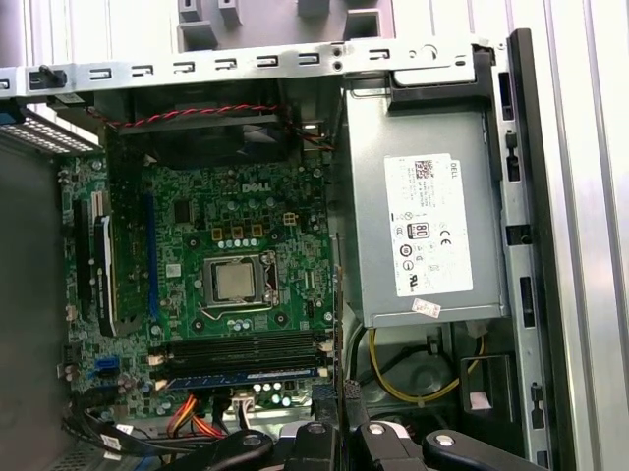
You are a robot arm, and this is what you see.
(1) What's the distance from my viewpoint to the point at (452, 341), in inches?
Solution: 14.2 in.
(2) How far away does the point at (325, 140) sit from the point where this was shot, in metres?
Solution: 0.327 m.
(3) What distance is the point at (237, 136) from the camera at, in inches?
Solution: 10.0 in.
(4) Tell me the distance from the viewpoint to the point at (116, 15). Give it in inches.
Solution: 14.7 in.
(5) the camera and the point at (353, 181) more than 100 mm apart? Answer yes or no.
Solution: Yes.
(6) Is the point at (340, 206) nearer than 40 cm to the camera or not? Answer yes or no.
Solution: Yes.
